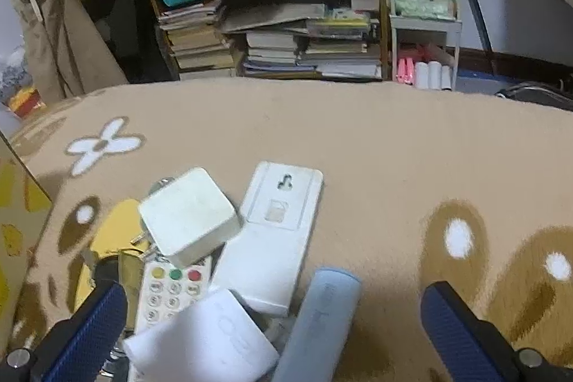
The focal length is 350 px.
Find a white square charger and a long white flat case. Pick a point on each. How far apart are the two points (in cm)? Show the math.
White square charger: at (189, 216), depth ≈ 19.7 cm
Long white flat case: at (276, 237), depth ≈ 21.0 cm
Offset in the image plane ≈ 5.3 cm
Depth offset = 21.0 - 19.7 = 1.3 cm
Total distance = sqrt(offset in the image plane^2 + depth offset^2) = sqrt(5.3^2 + 1.3^2) = 5.5 cm
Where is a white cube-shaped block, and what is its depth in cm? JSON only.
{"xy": [203, 358], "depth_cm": 14.3}
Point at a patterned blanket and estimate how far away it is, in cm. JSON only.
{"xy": [388, 159], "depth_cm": 25.8}
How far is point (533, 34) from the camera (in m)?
0.880
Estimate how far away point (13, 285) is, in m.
0.210
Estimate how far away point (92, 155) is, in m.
0.328
